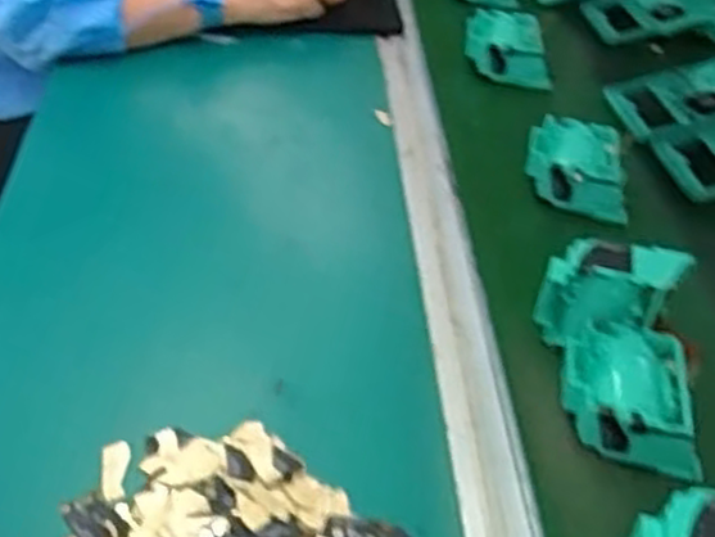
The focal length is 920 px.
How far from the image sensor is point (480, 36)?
0.877 m

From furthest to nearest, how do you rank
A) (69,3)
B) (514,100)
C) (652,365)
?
1. (514,100)
2. (69,3)
3. (652,365)

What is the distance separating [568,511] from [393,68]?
0.481 m

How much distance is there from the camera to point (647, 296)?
56.6cm

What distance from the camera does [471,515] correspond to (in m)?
0.496

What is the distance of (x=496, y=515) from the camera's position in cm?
50.1

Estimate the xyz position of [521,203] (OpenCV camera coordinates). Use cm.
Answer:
(13.0, -5.3, 75.4)

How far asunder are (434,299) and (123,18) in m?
0.390

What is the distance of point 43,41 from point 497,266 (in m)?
0.432

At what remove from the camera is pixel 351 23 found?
3.004ft

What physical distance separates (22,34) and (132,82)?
0.117 meters

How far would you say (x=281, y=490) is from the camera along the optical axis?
0.486 meters

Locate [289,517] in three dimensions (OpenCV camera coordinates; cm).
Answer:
(-3.6, 12.6, 47.6)

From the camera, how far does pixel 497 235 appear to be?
0.763 metres

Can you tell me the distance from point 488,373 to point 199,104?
36.5 centimetres

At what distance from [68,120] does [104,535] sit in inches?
21.44

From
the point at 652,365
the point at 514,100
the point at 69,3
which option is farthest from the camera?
the point at 514,100

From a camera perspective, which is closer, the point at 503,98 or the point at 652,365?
the point at 652,365

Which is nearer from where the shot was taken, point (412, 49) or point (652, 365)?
point (652, 365)

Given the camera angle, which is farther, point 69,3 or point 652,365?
point 69,3

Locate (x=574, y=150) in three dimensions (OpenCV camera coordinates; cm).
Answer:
(16.7, -9.3, 73.6)

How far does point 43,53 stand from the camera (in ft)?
2.558

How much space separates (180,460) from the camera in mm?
493
